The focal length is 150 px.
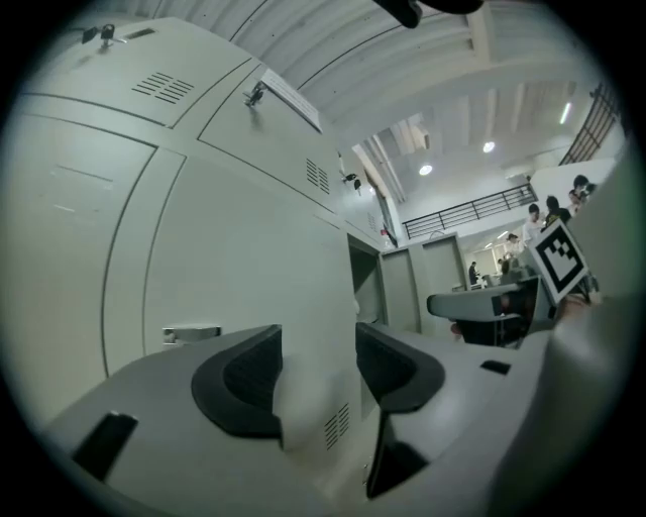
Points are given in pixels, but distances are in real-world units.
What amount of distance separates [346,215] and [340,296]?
19.1cm

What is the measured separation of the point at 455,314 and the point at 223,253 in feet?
0.775

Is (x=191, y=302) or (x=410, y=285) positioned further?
(x=410, y=285)

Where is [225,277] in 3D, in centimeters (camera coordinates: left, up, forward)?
(8.2, -1.9, 11.7)

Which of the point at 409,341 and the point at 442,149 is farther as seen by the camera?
the point at 442,149

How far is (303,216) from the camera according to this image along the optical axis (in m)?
0.220

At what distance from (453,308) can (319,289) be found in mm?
166

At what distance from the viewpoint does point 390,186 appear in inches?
208.79

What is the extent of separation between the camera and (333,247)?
265 millimetres

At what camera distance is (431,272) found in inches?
15.54

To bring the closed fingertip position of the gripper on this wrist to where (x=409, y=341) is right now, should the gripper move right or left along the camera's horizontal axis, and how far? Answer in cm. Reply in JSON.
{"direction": "right", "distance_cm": 3.3}

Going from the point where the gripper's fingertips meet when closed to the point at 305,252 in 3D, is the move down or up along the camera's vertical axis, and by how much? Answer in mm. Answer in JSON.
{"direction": "up", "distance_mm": 56}

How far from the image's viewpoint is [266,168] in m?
0.183

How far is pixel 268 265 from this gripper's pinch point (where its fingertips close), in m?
0.090

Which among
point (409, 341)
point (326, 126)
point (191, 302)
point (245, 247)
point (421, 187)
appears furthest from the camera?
point (421, 187)

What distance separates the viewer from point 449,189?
15.583 feet

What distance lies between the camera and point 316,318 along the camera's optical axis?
0.629ft

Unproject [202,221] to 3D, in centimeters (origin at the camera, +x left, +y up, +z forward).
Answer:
(10.3, 2.9, 11.0)

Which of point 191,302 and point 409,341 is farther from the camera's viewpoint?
point 191,302

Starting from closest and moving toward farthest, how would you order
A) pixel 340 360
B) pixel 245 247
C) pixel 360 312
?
pixel 245 247 → pixel 340 360 → pixel 360 312

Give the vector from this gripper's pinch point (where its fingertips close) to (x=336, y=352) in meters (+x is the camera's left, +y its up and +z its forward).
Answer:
(-0.014, -0.093, 0.095)

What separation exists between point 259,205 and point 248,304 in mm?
108

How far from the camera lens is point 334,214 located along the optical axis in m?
0.299

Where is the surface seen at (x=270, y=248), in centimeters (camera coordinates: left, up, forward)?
(5.7, 0.7, 16.2)

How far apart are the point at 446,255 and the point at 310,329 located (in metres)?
0.434

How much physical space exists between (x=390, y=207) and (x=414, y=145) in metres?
2.441

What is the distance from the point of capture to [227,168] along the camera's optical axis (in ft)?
0.450
